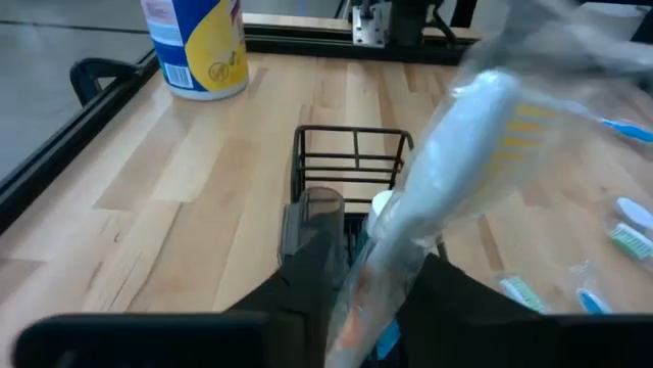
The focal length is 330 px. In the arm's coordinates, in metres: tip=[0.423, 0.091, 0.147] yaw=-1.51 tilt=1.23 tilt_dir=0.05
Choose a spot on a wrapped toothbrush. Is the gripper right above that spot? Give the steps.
Wrapped toothbrush: at (449, 174)
Where the gripper would land: below the picture
Gap right in the picture: about 0.015 m
Gap up in the picture: about -0.017 m (measured in the arm's xy plane; from this camera angle, the point appears above the landing spot)
Picture right, in the arm's axes = (cos(yaw), sin(yaw)) = (cos(-1.51), sin(-1.51)) = (0.061, -0.998)
Picture up, in the arm's axes = (-sin(yaw), cos(yaw)) = (0.998, 0.061)
Move = gap right * picture right + gap up * picture up = 0.015 * (0.061, -0.998) + (-0.017) * (0.998, 0.061) = (-0.016, -0.016) m
Target = tip + move = (0.423, 0.091) + (-0.016, -0.016) = (0.407, 0.075) m
Length of the move = sqrt((-0.016)^2 + (-0.016)^2) = 0.023 m
Lined up (within 0.02 m)? 0.023 >= 0.02, so no
